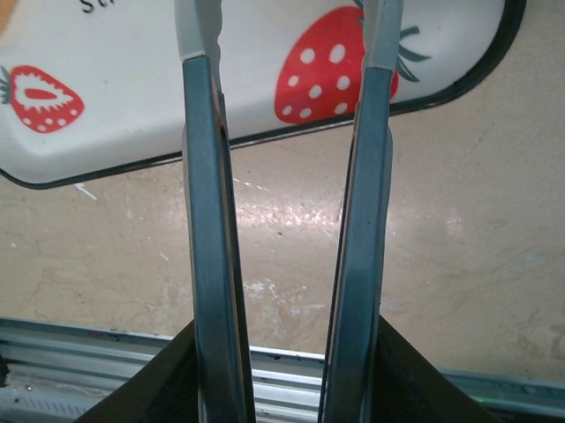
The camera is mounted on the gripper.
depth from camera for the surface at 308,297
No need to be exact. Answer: Depth: 270 millimeters.
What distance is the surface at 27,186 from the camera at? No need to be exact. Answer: I'd estimate 259 millimeters.
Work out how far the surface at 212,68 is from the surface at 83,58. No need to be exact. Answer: Approximately 189 millimeters.
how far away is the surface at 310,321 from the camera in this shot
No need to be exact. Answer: 279 millimeters or so.
